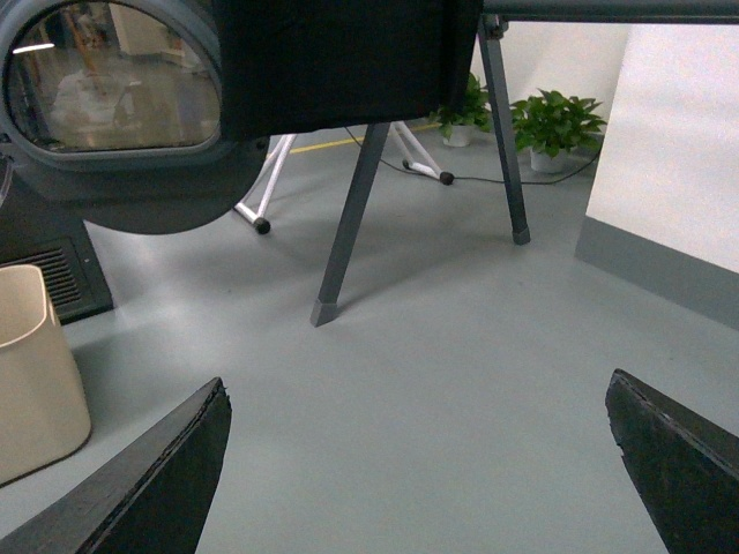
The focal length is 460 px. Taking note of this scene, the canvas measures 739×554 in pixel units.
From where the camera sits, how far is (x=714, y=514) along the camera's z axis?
7.3 centimetres

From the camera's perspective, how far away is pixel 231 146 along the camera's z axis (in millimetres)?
732

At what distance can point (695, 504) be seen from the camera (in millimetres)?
76

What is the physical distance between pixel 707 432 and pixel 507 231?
4.498ft

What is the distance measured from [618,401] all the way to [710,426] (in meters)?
0.019

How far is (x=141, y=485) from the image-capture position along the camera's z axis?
0.225ft

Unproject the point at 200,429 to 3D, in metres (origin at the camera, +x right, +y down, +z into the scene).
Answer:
(-0.031, 0.027, 0.085)

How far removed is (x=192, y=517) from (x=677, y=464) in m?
0.088

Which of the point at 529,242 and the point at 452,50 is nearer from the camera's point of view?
the point at 452,50

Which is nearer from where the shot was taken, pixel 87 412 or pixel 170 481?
pixel 170 481

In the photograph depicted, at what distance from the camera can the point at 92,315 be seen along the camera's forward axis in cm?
104.5

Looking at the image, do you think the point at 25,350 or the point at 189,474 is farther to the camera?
the point at 25,350

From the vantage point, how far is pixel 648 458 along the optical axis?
0.086 metres

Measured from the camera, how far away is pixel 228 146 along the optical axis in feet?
2.398

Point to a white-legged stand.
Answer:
[275,169]

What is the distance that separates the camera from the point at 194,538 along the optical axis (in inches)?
3.27

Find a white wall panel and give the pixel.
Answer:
(681, 173)

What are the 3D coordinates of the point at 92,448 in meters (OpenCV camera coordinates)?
(-0.480, 0.288, 0.789)
